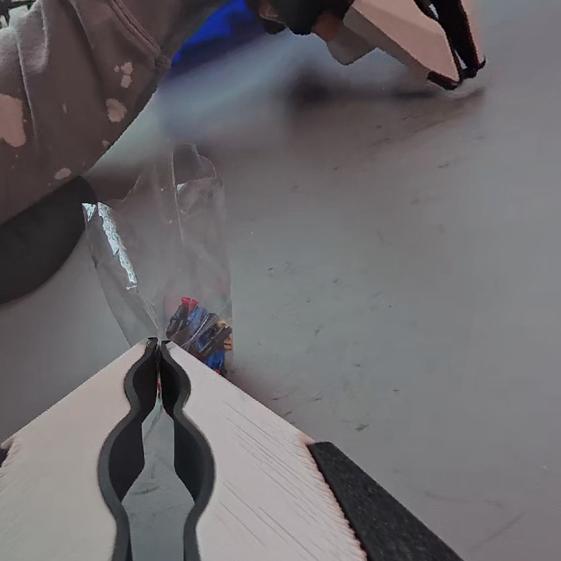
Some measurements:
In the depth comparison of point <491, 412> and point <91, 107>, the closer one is point <491, 412>.
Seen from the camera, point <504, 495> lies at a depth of 0.159m.
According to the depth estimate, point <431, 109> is 0.317m from the camera.
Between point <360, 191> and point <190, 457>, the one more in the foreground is point <190, 457>.
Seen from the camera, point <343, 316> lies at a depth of 0.230m.
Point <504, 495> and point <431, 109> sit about 0.214m from each other.
